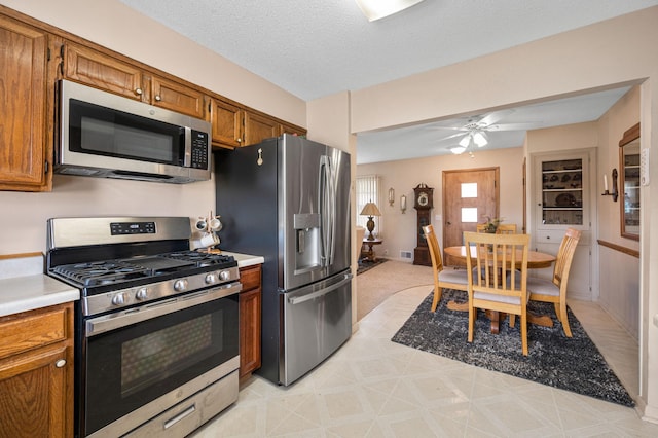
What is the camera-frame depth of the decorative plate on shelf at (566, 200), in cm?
384.3
